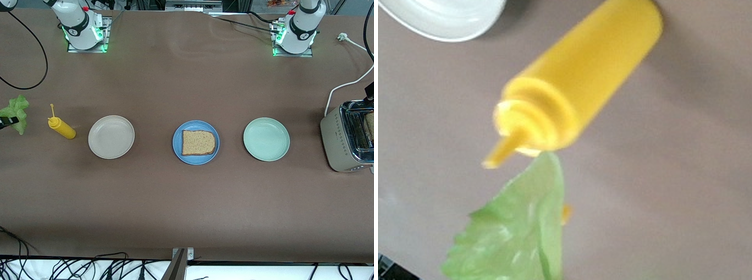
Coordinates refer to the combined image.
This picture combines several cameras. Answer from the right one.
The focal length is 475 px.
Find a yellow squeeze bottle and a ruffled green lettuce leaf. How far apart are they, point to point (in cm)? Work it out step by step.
Yellow squeeze bottle: pixel (584, 71), depth: about 26.9 cm
Ruffled green lettuce leaf: pixel (504, 242), depth: about 15.4 cm
Gap in the image plane: about 7.7 cm
Depth gap = 26.9 - 15.4 = 11.5 cm
Total distance = sqrt(gap in the image plane^2 + depth gap^2) = sqrt(7.7^2 + 11.5^2) = 13.8 cm
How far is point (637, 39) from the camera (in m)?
0.32
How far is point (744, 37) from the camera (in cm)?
31.8
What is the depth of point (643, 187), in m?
0.46
